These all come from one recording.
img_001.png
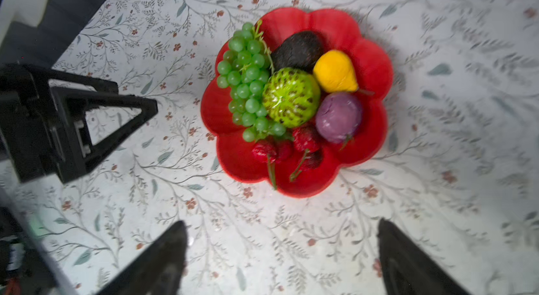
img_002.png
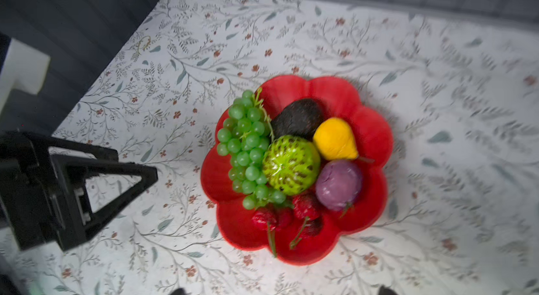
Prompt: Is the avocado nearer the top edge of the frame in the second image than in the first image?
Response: no

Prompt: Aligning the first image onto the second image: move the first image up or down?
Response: down

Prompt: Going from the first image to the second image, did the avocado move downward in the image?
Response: yes

